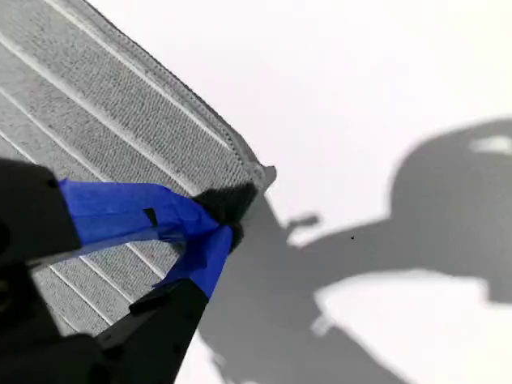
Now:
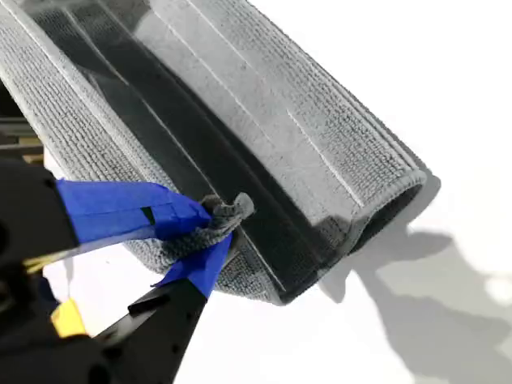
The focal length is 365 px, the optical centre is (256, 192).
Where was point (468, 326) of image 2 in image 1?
out of view
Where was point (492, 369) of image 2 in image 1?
out of view
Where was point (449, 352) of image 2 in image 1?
out of view
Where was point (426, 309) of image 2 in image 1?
out of view
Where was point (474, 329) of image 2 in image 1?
out of view
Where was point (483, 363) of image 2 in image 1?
out of view
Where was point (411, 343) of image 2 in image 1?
out of view
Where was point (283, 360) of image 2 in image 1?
out of view
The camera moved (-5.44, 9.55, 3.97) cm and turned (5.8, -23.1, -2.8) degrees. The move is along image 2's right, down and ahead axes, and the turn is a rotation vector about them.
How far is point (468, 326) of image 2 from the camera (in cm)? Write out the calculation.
Match in image 1: out of view, so can't triangulate
Depth ≈ 16.5 cm
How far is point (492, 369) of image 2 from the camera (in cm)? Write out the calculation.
Match in image 1: out of view, so can't triangulate
Depth ≈ 16.2 cm
